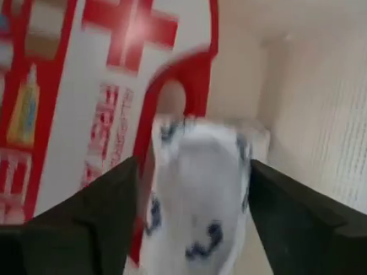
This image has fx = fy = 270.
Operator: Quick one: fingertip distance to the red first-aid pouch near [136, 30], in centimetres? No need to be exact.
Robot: 9
